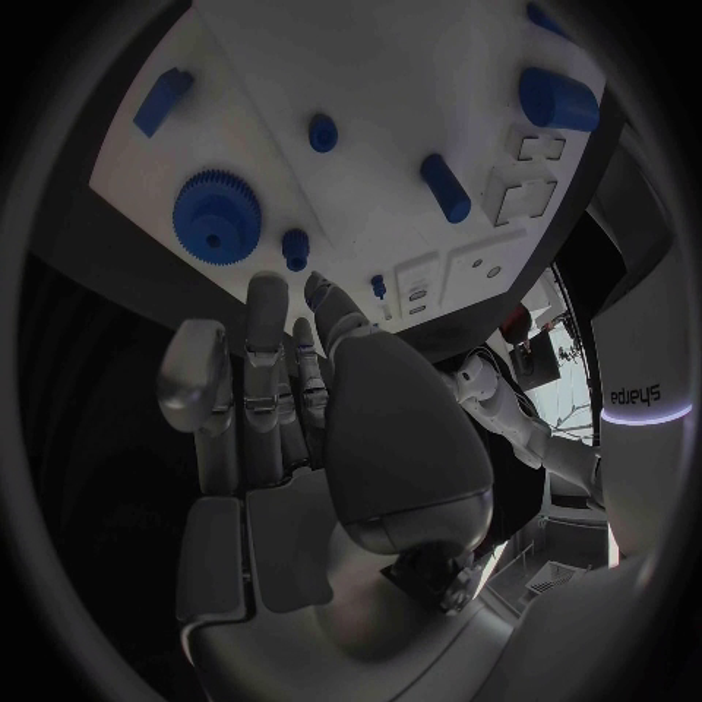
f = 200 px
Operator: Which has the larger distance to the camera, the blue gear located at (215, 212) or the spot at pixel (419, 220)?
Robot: the spot at pixel (419, 220)
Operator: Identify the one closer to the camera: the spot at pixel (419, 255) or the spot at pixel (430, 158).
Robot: the spot at pixel (430, 158)
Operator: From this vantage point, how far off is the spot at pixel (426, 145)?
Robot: 8.5 cm
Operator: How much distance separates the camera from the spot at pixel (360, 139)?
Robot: 8.1 cm
